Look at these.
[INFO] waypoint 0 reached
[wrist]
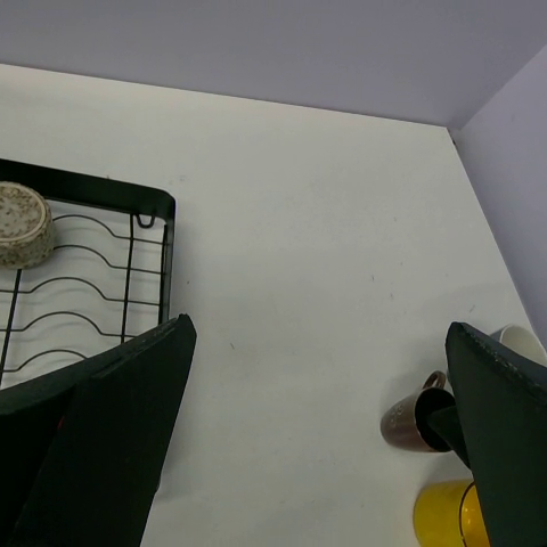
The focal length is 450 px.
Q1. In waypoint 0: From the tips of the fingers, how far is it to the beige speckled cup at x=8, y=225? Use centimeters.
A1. 35.8 cm.

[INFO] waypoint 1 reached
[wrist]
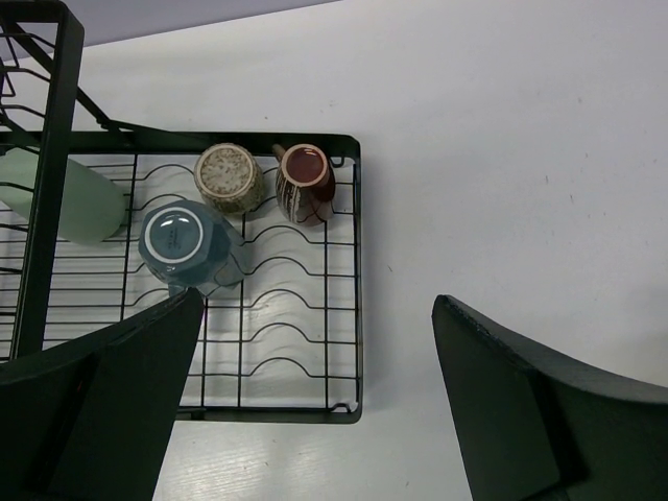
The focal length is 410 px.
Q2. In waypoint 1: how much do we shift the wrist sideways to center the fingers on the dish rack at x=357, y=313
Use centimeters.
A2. Right by 3.2 cm.

